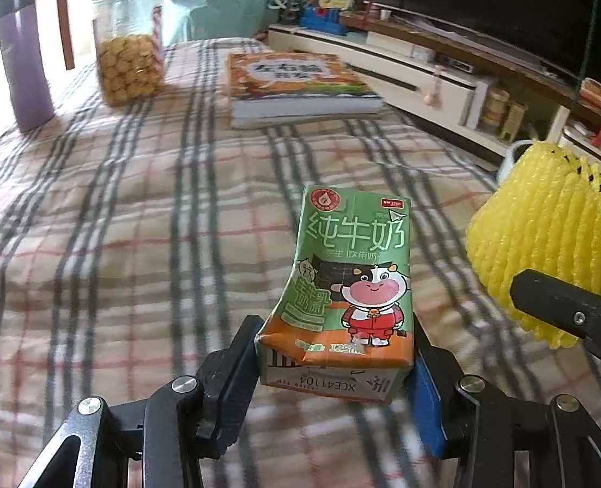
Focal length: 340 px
depth of pixel 269,229
Measure in mm. Just the number.
209
depth of pixel 65,396
Measure in mm. Just the number.
128
depth of pixel 417,148
Measure in mm. Just the number.
282
